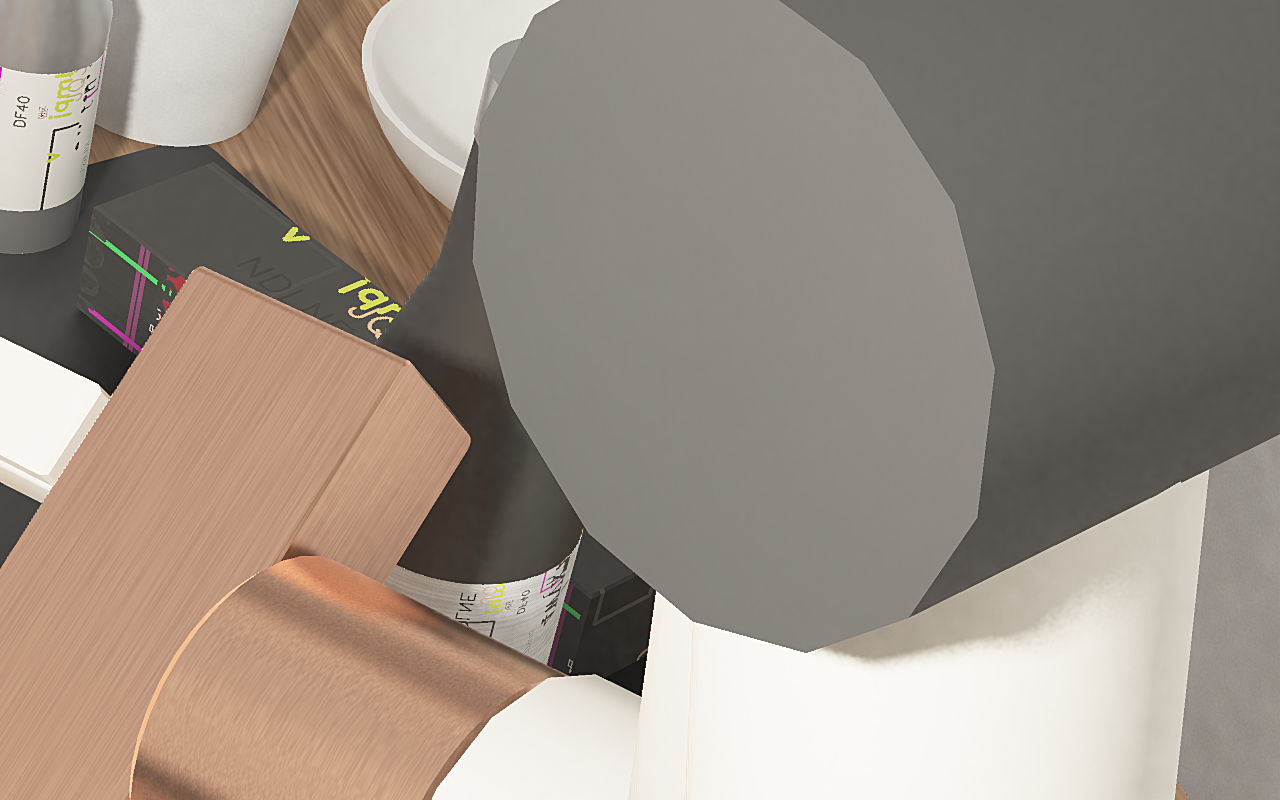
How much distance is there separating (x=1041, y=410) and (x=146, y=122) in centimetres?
71.3

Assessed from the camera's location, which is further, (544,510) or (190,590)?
(544,510)

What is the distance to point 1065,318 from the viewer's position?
22.04 inches

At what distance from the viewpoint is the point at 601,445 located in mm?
611

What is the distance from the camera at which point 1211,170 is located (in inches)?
22.89

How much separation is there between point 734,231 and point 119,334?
0.607 metres

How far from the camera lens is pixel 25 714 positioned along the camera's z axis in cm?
82.9

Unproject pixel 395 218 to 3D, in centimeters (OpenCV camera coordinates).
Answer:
(-7.3, -5.4, 124.5)

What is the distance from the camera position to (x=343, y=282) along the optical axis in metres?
1.149

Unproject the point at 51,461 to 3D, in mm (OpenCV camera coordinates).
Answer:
(-121, 13, 859)

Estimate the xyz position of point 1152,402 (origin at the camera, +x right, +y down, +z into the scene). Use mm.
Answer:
(71, 0, 582)

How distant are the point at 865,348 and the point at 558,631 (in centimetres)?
51.8

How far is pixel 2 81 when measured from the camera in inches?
45.40

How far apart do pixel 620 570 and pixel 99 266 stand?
0.610 ft

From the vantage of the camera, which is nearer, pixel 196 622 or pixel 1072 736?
pixel 1072 736

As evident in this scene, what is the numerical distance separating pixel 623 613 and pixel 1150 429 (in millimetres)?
507

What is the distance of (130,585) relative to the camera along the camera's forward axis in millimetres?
834

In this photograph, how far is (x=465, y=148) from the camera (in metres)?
1.276

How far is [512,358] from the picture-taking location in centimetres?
61.9

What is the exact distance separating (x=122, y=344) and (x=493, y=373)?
0.280 meters

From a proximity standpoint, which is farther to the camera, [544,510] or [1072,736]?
[544,510]

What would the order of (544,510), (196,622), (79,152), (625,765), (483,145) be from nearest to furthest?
(483,145) < (625,765) < (196,622) < (544,510) < (79,152)

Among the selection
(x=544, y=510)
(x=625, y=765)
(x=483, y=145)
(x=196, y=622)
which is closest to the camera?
(x=483, y=145)
